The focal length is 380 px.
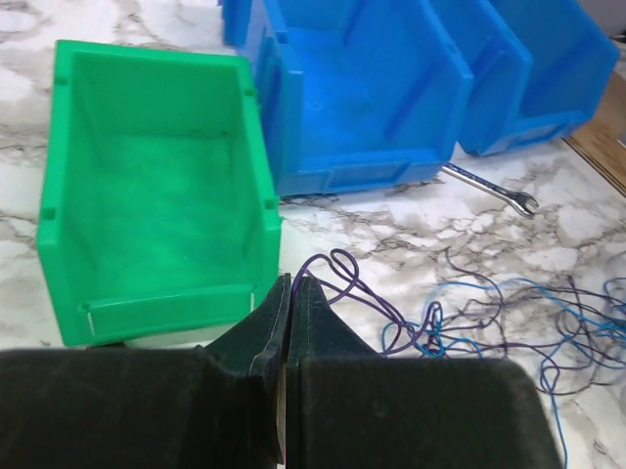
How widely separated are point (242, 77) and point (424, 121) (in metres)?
0.160

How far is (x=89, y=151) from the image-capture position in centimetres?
25.8

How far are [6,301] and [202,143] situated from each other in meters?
0.177

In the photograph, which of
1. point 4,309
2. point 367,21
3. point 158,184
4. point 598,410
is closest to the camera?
point 4,309

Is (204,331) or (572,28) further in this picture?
(572,28)

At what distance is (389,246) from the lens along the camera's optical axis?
33.5 cm

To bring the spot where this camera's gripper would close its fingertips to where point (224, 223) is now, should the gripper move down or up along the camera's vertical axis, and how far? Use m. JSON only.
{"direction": "up", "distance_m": 0.031}

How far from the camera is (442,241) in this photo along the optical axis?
1.164ft

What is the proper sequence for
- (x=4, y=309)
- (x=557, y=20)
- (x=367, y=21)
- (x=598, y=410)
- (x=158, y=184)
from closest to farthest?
(x=4, y=309) → (x=158, y=184) → (x=598, y=410) → (x=367, y=21) → (x=557, y=20)

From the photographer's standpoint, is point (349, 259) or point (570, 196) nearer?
point (349, 259)

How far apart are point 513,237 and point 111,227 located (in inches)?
14.27

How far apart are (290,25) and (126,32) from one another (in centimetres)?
16.6

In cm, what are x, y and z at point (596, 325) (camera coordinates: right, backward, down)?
(27.0, -36.4, 8.3)

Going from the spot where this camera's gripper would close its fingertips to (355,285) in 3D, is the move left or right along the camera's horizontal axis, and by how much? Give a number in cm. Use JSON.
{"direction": "right", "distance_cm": 3.8}

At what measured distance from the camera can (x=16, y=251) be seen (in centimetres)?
24.7

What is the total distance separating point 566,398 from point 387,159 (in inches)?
9.90

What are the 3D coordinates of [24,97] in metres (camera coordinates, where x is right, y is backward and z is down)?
(-0.228, -0.297, -0.111)

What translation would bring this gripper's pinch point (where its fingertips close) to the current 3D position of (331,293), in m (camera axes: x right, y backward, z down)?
(0.018, -0.151, 0.024)

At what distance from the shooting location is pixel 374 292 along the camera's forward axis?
0.311 metres

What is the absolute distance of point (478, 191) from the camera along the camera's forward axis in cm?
39.9

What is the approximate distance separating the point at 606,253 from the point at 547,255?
8.8cm

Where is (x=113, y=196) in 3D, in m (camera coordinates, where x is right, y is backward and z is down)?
(-0.148, -0.280, -0.031)

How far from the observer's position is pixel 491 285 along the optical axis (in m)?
0.349

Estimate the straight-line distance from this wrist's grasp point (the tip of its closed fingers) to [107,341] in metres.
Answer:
0.135

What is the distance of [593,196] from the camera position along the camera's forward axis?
452mm

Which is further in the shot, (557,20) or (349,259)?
(557,20)

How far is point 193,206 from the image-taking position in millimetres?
295
